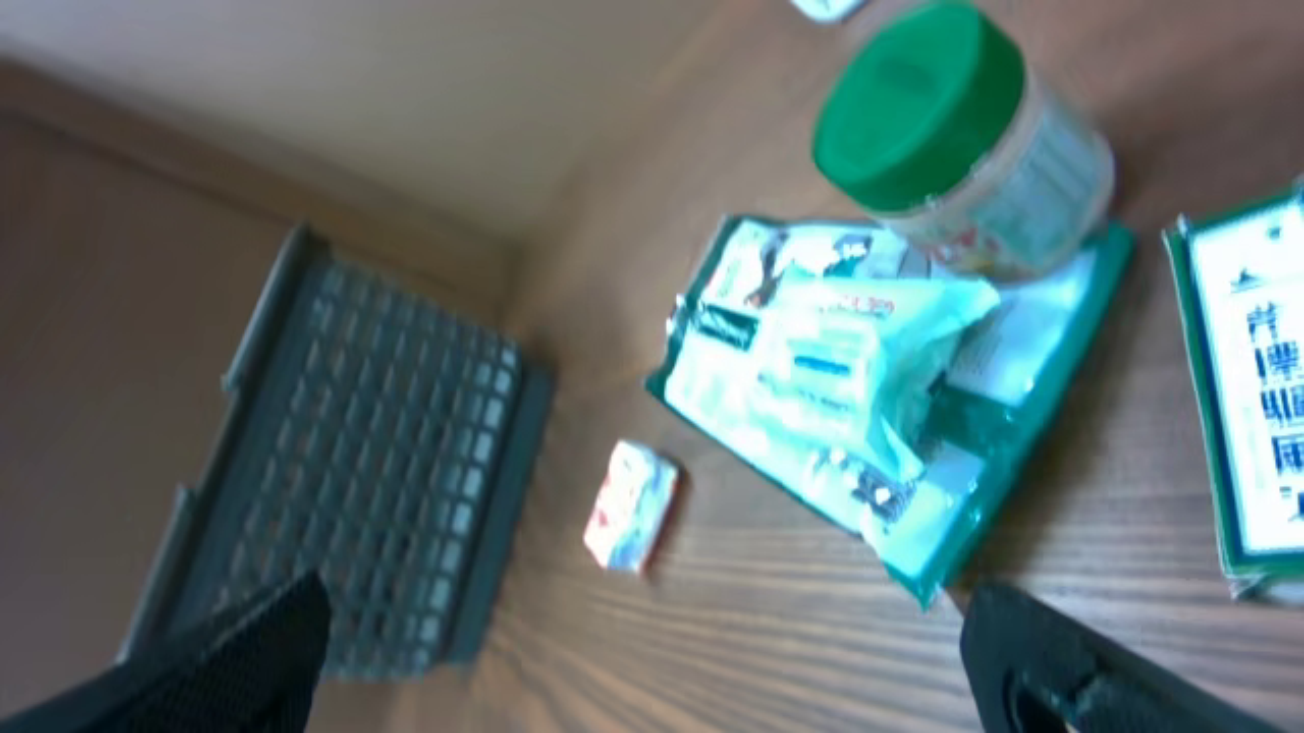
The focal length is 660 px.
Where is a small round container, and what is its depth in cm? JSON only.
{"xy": [958, 149], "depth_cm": 18.8}
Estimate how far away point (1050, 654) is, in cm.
7.5
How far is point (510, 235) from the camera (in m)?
1.099
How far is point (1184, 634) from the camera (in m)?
0.168
